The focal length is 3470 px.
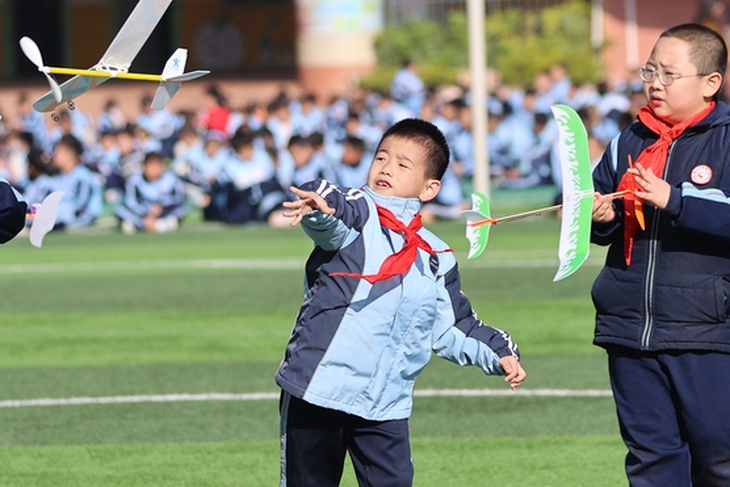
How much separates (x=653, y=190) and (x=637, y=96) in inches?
1198

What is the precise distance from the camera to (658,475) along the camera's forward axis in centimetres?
1017

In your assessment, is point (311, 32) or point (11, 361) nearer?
point (11, 361)

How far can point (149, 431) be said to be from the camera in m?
15.6

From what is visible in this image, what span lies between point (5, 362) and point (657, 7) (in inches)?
1344

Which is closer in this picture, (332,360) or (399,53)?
(332,360)

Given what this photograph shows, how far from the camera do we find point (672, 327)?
10.0 metres

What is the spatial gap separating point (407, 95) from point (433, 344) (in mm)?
36808

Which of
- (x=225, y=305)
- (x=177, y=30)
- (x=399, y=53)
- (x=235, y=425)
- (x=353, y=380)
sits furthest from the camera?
(x=177, y=30)

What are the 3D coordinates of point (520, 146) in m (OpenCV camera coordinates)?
(1.86, -1.16, 41.43)

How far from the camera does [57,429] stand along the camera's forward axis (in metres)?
15.8

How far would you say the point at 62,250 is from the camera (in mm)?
31773

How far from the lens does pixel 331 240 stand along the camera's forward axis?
29.9ft

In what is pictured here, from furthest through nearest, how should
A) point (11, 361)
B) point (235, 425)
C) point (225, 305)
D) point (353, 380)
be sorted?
point (225, 305) > point (11, 361) > point (235, 425) > point (353, 380)

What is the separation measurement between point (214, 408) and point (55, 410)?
0.79m

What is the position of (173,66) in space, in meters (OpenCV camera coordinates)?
(-0.52, -0.48, 9.41)

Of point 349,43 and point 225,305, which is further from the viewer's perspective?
point 349,43

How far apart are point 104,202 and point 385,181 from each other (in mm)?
32573

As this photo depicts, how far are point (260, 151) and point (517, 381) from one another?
28545 millimetres

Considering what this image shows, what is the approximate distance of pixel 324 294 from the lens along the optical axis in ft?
30.7

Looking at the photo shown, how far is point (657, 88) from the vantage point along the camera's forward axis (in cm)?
1008

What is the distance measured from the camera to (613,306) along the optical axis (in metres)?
10.2

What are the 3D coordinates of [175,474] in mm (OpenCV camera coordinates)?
(-758, 923, 13856)
